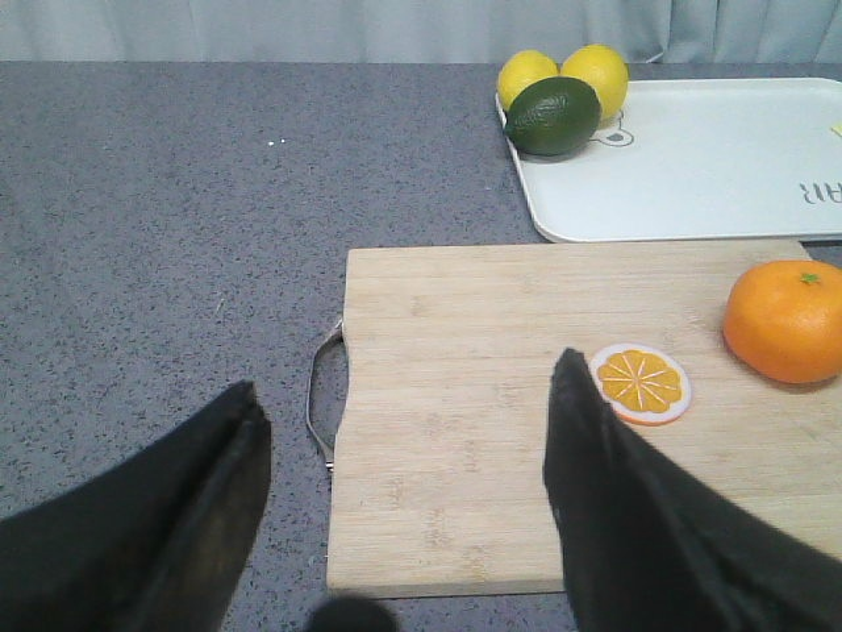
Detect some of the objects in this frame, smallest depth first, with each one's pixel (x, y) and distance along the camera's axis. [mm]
- wooden cutting board: [438, 490], 322 mm
- orange fruit: [783, 319], 355 mm
- orange slice: [643, 385], 371 mm
- green avocado: [553, 115], 544 mm
- white tray: [726, 158], 582 mm
- yellow lemon: [600, 66], 585 mm
- yellow lemon: [525, 67], 599 mm

